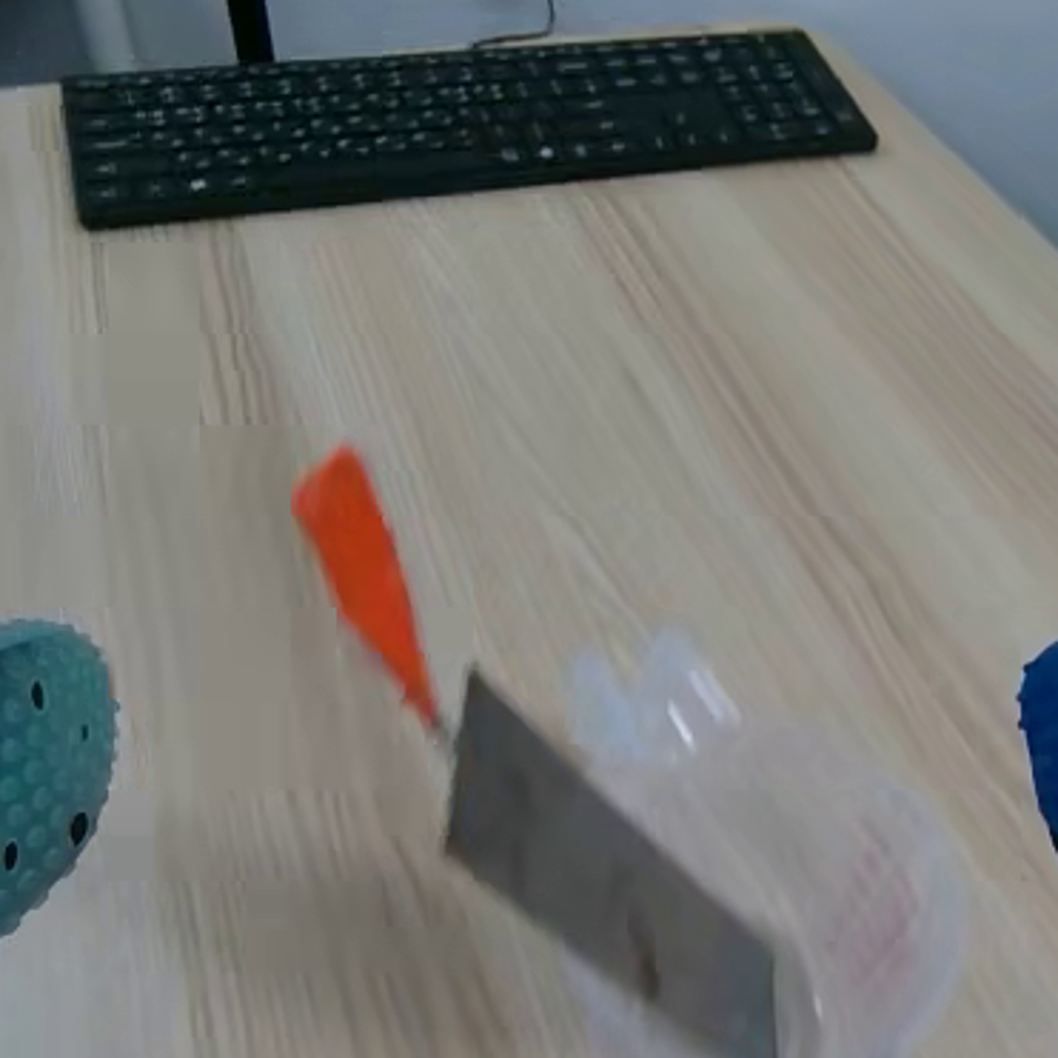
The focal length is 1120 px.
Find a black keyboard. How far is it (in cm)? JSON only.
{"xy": [460, 115], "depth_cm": 58.8}
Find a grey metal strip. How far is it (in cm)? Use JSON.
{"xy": [605, 876], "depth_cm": 25.8}
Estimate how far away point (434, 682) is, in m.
0.381
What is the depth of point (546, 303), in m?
0.520
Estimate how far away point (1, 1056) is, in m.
0.293
